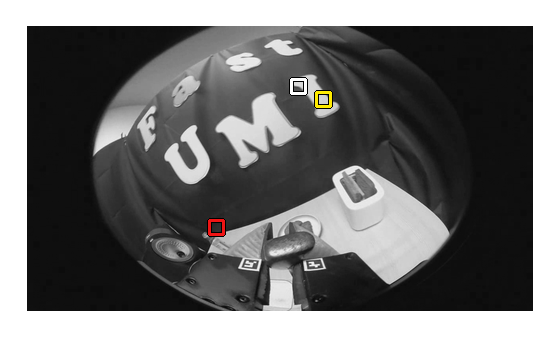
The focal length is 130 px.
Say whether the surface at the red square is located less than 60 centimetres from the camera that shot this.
no
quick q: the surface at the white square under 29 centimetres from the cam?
no
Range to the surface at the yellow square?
About 59.8 centimetres.
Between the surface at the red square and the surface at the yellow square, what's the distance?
My estimate is 122.9 centimetres.
